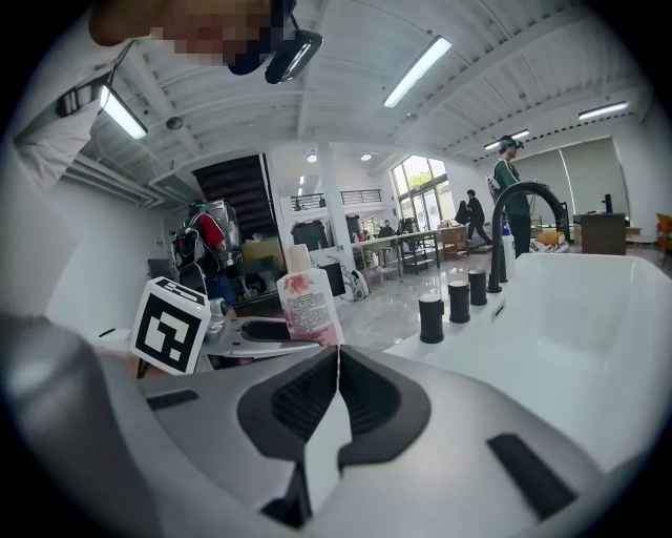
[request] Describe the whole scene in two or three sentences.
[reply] A gripper is in the foreground of a bright indoor room with a white beamed ceiling and long ceiling lights. A white tub with a black faucet is on the right, and a pale bottle with a pink floral label stands ahead of the gripper near a cube with a black-and-white marker pattern. In the background there are tables, large windows and a few people.
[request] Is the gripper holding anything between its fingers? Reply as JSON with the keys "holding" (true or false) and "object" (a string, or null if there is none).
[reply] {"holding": false, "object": null}
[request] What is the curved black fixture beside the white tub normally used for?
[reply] It is a faucet, normally used to run water into the tub.
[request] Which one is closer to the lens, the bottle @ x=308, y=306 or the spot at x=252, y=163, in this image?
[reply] The bottle @ x=308, y=306
